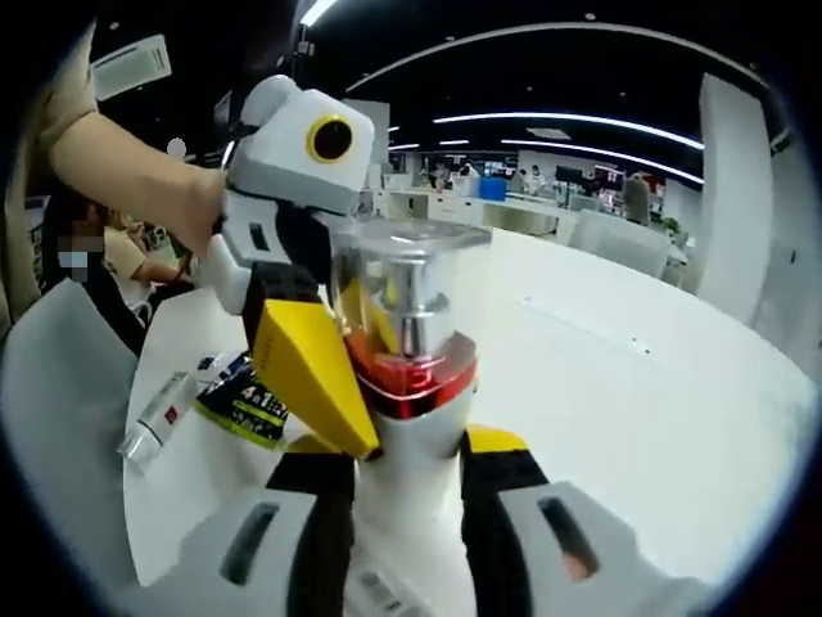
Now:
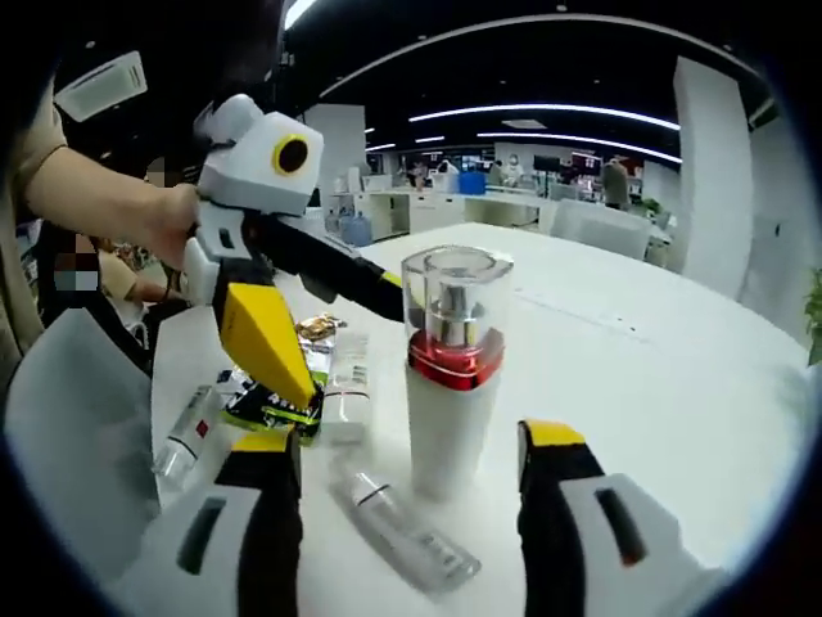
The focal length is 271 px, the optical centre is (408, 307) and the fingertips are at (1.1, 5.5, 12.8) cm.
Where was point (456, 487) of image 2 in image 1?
[414, 519]
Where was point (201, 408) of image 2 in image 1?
[173, 394]
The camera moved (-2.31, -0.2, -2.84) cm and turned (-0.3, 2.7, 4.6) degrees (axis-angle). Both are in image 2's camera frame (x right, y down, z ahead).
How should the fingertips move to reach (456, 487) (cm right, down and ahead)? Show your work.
In image 1: (414, 519)
Lens distortion: too large to triangulate
Depth ~ 15.2 cm
Right of the camera ~ 3.2 cm
Down from the camera ~ 12.2 cm
From the fingertips = (right, down, depth) - fingertips = (3.2, 12.2, 15.2) - (1.1, 5.5, 12.8) = (2.1, 6.7, 2.4) cm
If I closed now, would that point be between the fingertips? no
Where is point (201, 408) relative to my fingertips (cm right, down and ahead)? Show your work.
In image 1: (173, 394)
Lens distortion: too large to triangulate
Depth ~ 19.6 cm
Right of the camera ~ -20.7 cm
Down from the camera ~ 10.0 cm
From the fingertips = (right, down, depth) - fingertips = (-20.7, 10.0, 19.6) - (1.1, 5.5, 12.8) = (-21.8, 4.5, 6.8) cm
If I closed now, would that point be between the fingertips? no
